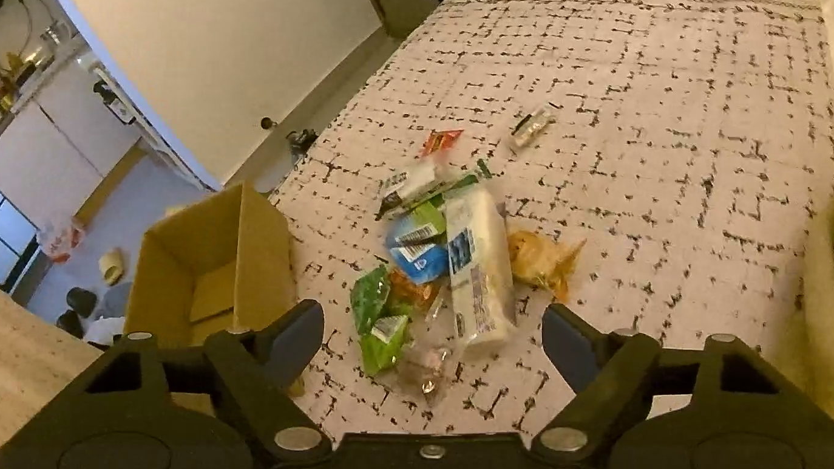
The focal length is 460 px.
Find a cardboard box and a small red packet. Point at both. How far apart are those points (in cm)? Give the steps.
Cardboard box: at (215, 265), depth ≈ 47.3 cm
Small red packet: at (441, 139), depth ≈ 46.2 cm
Difference across the image ≈ 29.2 cm
Depth difference = 47.3 - 46.2 = 1.1 cm
Distance = √(difference across the image² + depth difference²) = √(29.2² + 1.1²) = 29.2 cm
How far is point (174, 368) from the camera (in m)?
0.074
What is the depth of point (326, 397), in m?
0.337
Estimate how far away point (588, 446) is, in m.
0.053
